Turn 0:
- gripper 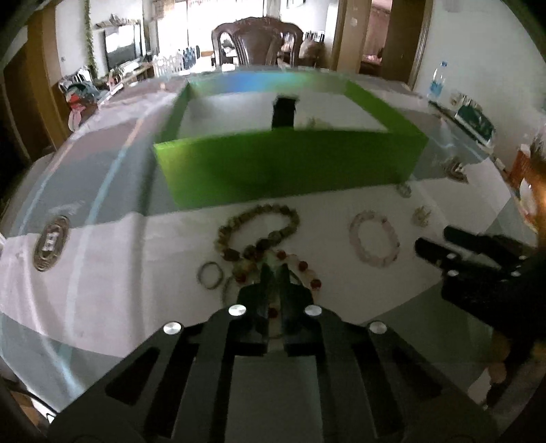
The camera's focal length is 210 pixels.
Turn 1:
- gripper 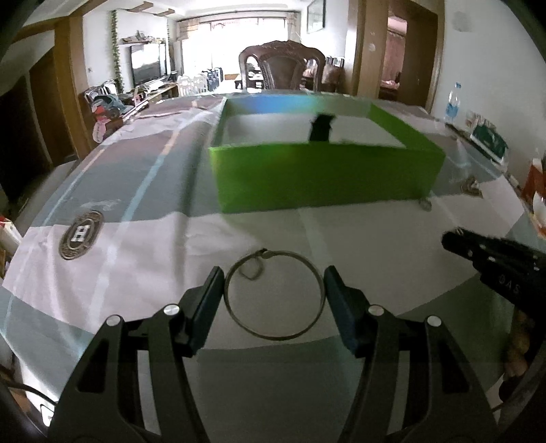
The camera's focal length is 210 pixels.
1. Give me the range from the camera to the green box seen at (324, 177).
About 19.4 centimetres
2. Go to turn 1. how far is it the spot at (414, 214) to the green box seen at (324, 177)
About 13.0 centimetres
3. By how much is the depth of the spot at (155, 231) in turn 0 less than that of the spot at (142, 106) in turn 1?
244.5 centimetres
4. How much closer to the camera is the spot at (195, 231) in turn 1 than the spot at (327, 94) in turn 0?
12.4 centimetres
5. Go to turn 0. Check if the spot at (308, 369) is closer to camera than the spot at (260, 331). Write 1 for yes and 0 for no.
0
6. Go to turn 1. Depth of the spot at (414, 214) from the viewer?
About 21.6 centimetres
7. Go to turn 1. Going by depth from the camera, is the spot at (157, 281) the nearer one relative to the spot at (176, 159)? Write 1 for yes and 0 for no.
1
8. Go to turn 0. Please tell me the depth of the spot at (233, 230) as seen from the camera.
About 17.7 centimetres
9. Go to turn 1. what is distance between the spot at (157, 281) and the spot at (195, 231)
About 6.2 centimetres
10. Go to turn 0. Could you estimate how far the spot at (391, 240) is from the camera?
About 17.9 centimetres
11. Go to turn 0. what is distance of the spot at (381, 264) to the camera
About 16.3 centimetres
